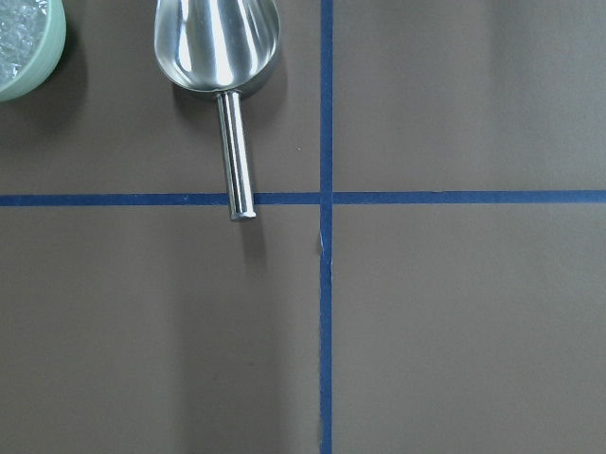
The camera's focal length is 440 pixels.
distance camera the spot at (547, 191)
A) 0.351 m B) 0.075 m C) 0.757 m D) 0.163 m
A)
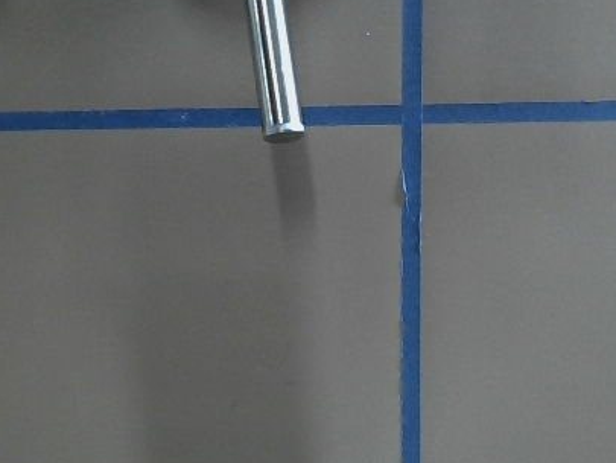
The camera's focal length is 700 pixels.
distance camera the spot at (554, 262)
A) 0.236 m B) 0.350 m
B)
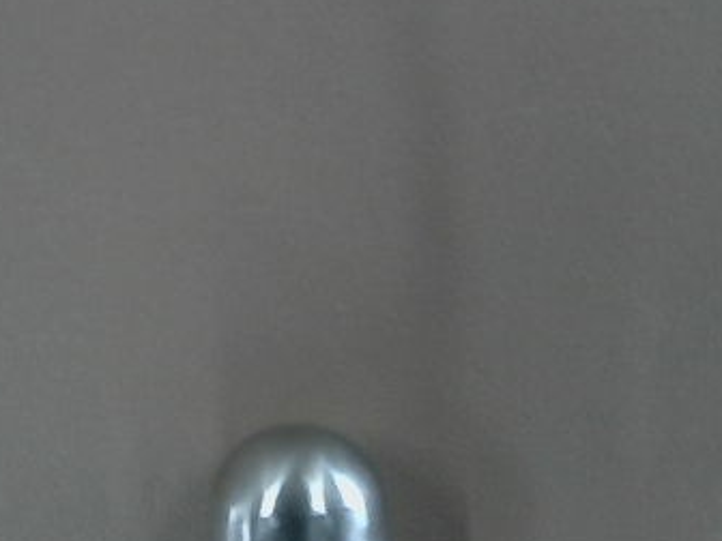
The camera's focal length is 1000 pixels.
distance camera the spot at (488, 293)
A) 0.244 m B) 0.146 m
B)
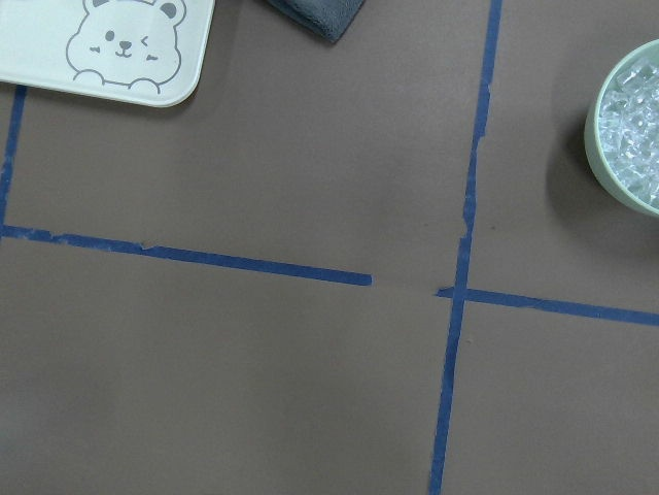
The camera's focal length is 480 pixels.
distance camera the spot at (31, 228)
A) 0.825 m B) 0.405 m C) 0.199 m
B)
